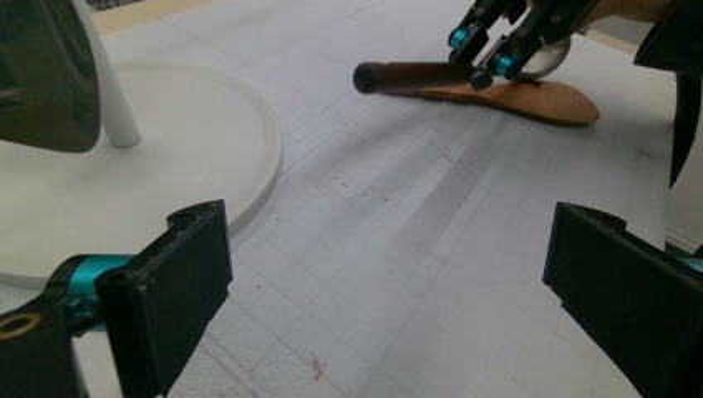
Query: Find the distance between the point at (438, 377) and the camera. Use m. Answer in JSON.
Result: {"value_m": 0.180}
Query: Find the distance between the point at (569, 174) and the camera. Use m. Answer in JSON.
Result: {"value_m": 0.298}
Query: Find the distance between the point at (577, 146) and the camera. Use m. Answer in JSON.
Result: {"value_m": 0.326}
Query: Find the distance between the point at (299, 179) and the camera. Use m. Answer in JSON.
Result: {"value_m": 0.256}
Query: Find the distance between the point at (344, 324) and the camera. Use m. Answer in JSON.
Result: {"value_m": 0.192}
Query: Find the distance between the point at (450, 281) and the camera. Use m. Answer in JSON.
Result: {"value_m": 0.217}
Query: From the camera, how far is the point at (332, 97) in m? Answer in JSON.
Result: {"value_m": 0.328}
